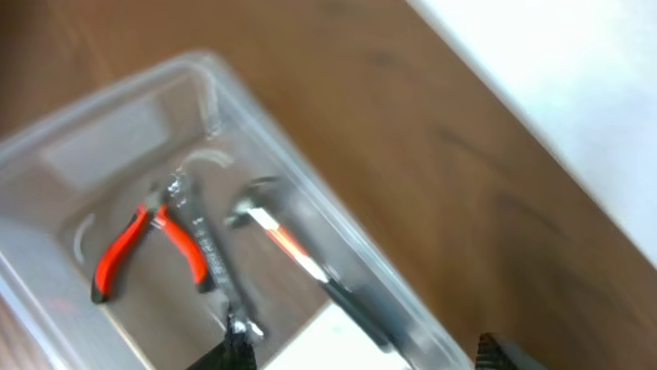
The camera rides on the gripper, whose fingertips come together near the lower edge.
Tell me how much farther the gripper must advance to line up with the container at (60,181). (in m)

I'd say 0.221 m.

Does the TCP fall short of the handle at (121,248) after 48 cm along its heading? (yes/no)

No

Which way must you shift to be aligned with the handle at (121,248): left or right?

The answer is left.

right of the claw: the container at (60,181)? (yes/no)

No

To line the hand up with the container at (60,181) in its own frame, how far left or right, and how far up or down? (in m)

Move 0.236 m left and 0.033 m down.

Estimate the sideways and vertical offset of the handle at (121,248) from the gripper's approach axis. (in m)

You'd move 0.205 m left and 0.093 m down.

